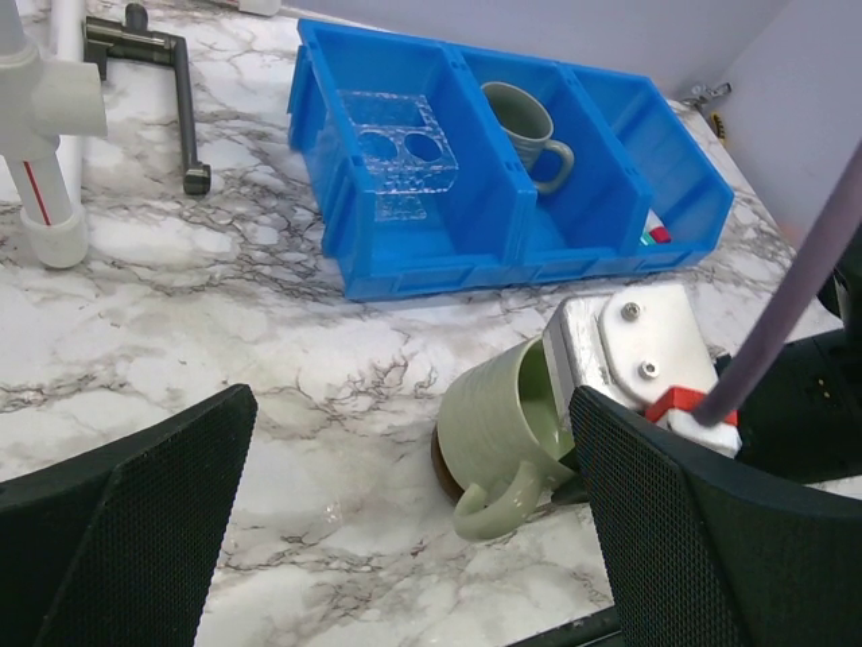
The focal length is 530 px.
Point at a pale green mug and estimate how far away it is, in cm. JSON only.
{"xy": [504, 441], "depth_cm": 29.9}
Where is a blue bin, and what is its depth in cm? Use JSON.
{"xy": [433, 208], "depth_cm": 55.9}
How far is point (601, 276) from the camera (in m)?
0.614
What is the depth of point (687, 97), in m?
0.966
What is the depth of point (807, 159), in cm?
83.6
